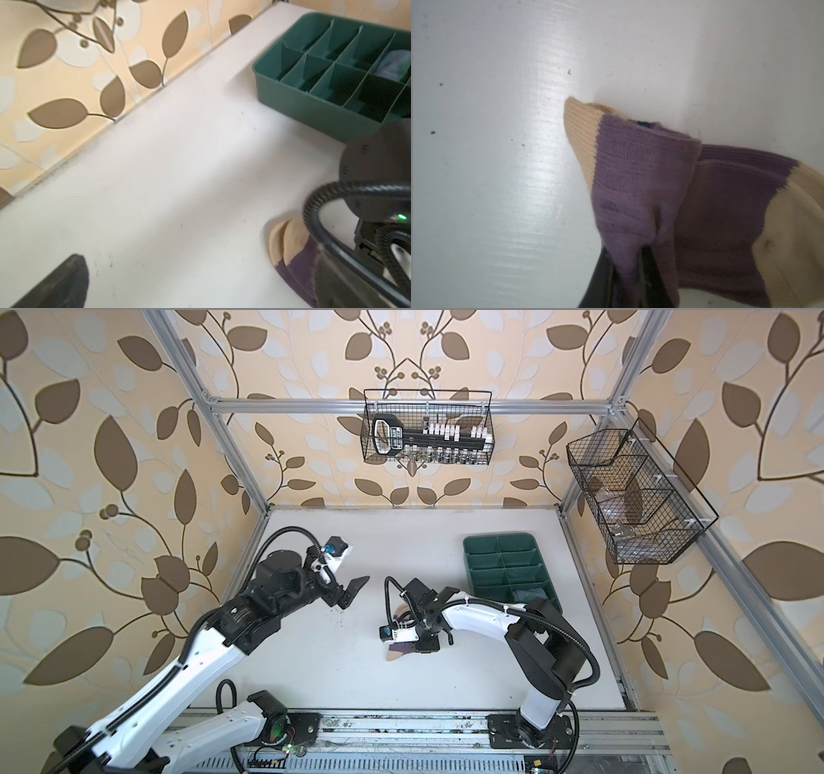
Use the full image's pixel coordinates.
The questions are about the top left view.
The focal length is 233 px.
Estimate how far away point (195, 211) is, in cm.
40.6
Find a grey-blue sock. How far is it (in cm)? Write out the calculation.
Position in the image: (393, 66)
Opposite edges: (383, 57), (408, 71)
Span in pixels = sqrt((408 - 383)^2 + (71 - 57)^2) = 29 px
Actual span ≈ 5.1 cm
Distance from the camera = focal length * actual span / span in pixels = 233 * 5.1 / 29 = 41.0 cm
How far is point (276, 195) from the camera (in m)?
0.392
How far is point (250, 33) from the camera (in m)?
0.689
